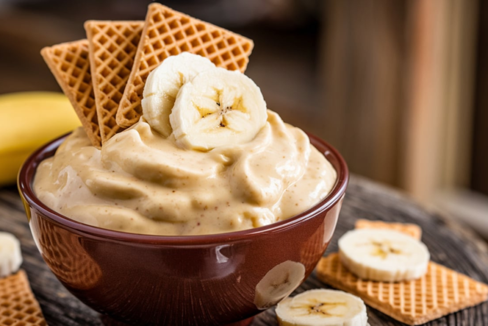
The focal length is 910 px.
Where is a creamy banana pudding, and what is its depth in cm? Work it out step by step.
Position in the image: (189, 160)
Opposite edges: (36, 177), (314, 147)
Span in the image = sqrt((314 - 36)^2 + (177 - 147)^2) = 280 px
Actual span: about 9.2 cm
Distance = focal length * actual span / span in the image = 910 * 9.2 / 280 = 29.9 cm
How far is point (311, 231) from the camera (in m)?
0.297
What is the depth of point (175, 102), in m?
0.311
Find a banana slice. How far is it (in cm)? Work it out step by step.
Position in the image: (217, 110)
Opposite edges: (171, 125), (262, 96)
Span in the image = sqrt((262 - 171)^2 + (125 - 96)^2) = 96 px
Actual span: about 3.3 cm
Distance = focal length * actual span / span in the image = 910 * 3.3 / 96 = 31.3 cm
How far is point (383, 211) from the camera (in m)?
0.420
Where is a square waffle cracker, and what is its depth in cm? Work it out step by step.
Position in the image: (174, 42)
Opposite edges: (120, 101), (223, 28)
Span in the image = sqrt((223 - 120)^2 + (101 - 28)^2) = 126 px
Actual span: about 4.7 cm
Distance = focal length * actual span / span in the image = 910 * 4.7 / 126 = 33.9 cm
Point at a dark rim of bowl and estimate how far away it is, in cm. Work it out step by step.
Position in the image: (183, 240)
Opposite edges: (29, 204), (340, 199)
Span in the image = sqrt((340 - 29)^2 + (204 - 199)^2) = 311 px
Actual span: about 9.9 cm
Distance = focal length * actual span / span in the image = 910 * 9.9 / 311 = 29.0 cm
